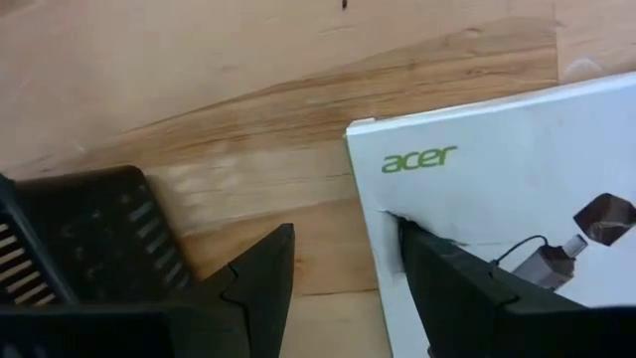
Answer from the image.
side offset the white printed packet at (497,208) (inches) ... right by 1.8
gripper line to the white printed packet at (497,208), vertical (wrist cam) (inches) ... up by 0.5
